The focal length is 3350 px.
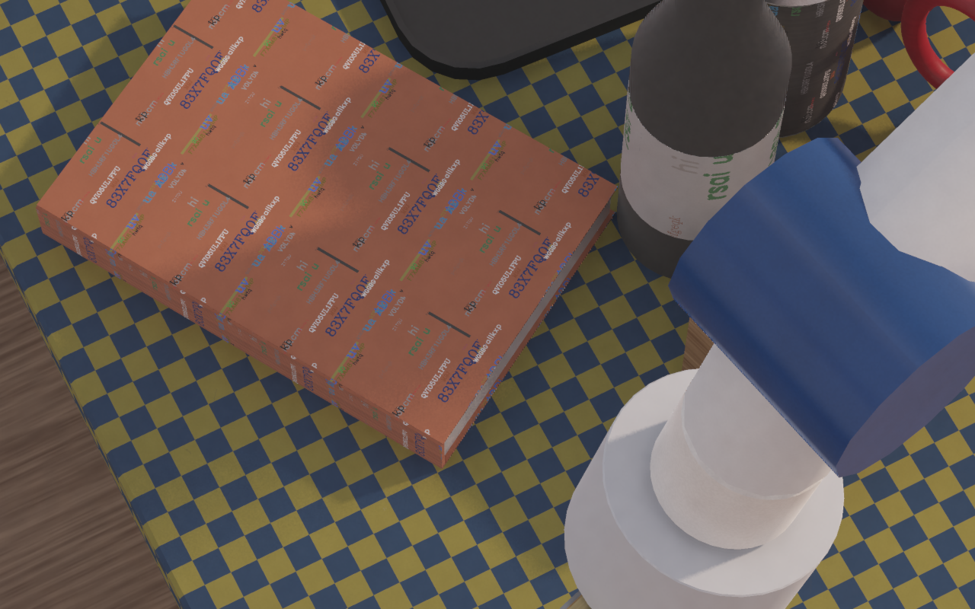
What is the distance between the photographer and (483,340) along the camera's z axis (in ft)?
4.35

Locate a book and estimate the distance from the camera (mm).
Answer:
(330, 215), 1347 mm

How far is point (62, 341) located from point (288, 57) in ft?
0.49

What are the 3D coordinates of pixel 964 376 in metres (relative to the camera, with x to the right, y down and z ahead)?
(0.125, 0.019, 0.876)

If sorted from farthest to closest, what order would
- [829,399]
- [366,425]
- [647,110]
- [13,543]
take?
[13,543]
[366,425]
[647,110]
[829,399]

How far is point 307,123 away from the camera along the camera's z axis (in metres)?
1.36

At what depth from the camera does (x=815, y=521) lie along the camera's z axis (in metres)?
0.97

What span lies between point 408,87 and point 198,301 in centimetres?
12.6

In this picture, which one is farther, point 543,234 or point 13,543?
point 13,543

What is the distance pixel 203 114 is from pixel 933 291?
1.887 ft

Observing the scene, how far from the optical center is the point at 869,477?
1.33m

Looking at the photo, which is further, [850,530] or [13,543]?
[13,543]

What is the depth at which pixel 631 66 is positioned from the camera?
1.25 metres

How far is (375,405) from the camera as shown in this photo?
1315 mm

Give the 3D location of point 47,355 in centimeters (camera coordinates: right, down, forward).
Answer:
(-26.4, 3.0, 200.9)

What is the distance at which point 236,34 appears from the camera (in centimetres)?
138.0

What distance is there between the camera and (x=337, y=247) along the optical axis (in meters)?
1.34

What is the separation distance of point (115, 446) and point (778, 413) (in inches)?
20.01
